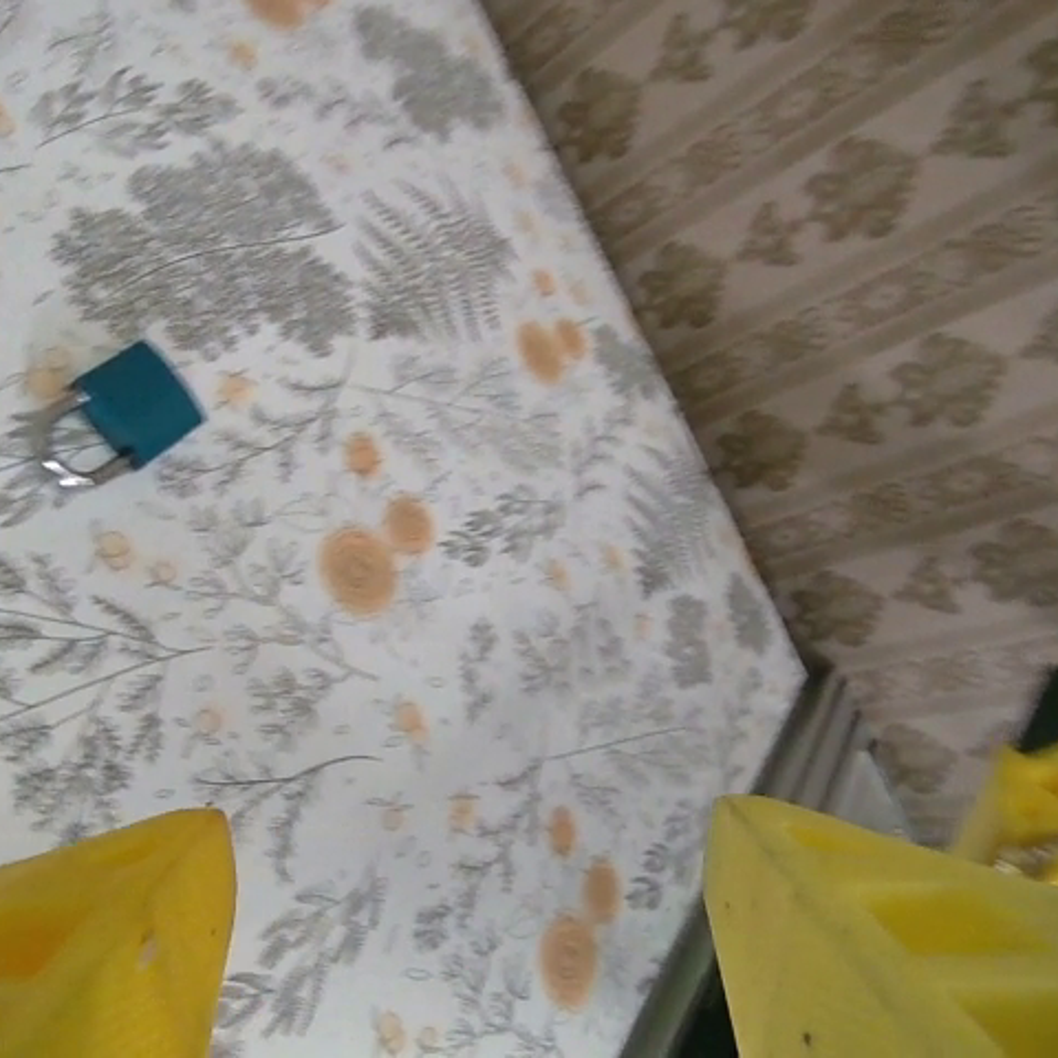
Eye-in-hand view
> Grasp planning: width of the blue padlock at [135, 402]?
3.6 cm.
